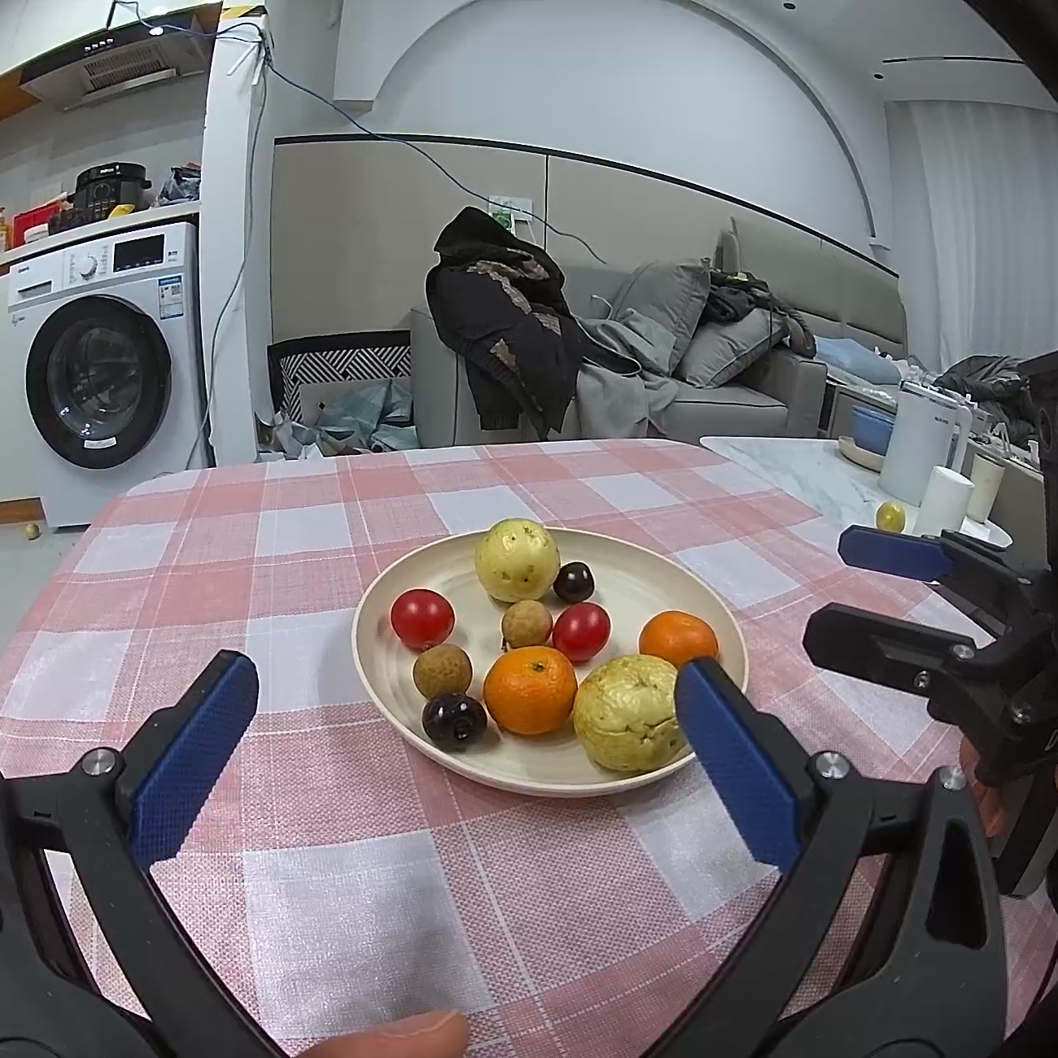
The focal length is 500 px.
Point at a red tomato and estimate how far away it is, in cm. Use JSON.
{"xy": [421, 618], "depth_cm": 23.9}
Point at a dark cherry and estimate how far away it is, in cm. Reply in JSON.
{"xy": [453, 718], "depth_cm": 18.4}
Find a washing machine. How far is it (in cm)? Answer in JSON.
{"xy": [101, 313], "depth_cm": 96.2}
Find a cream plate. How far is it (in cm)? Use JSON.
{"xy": [639, 582], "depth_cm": 29.8}
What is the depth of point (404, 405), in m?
1.842
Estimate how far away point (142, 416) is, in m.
1.094
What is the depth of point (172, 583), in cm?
29.3
